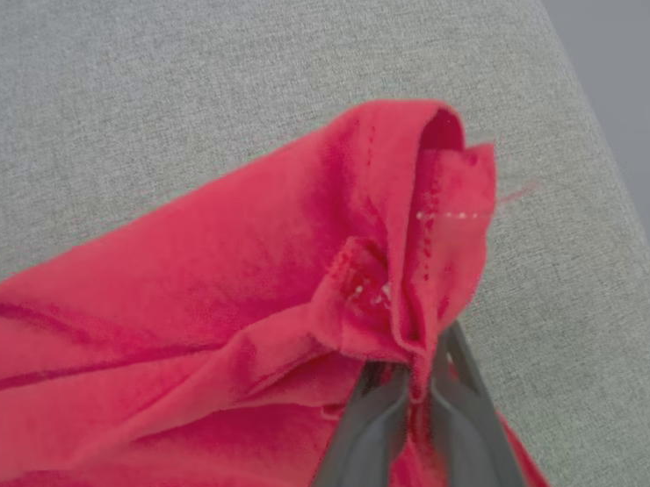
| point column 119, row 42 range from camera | 25.2 cm. |
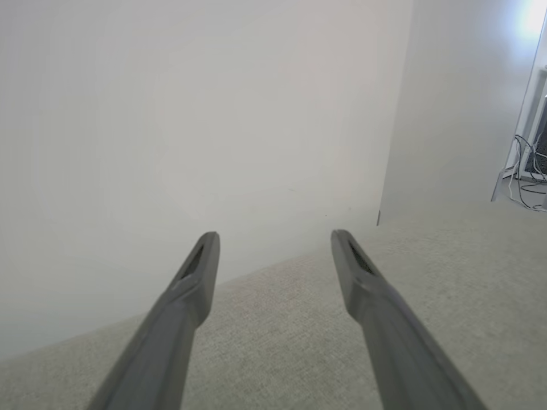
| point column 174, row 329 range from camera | 7.1 cm. |
